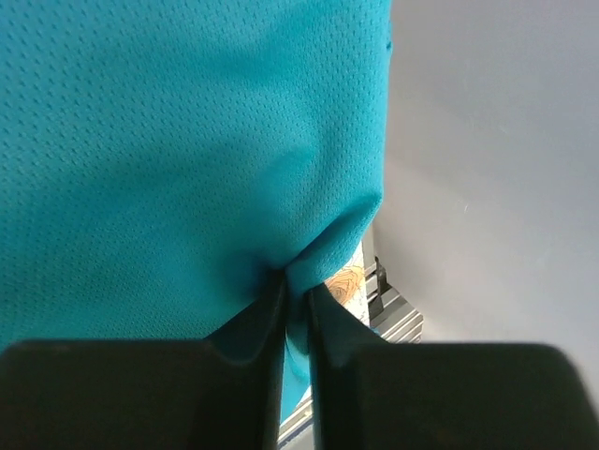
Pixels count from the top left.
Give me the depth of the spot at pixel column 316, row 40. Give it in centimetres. 9.9 centimetres
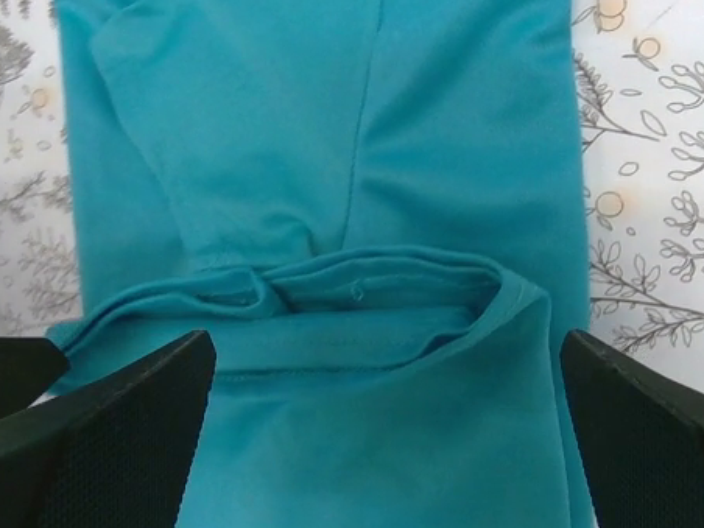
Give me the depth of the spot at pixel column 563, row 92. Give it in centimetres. 20.5 centimetres
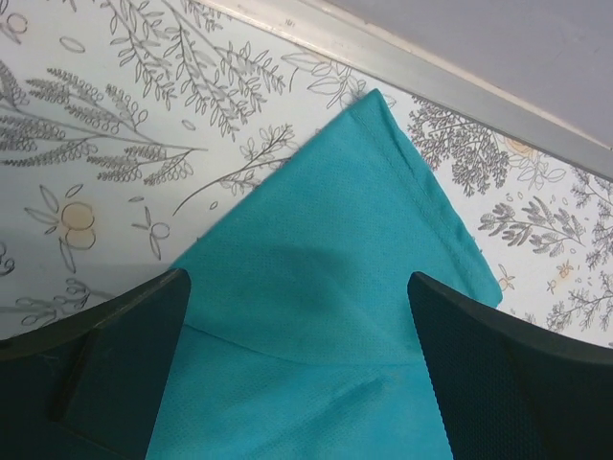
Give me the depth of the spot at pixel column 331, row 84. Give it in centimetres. 17.7 centimetres
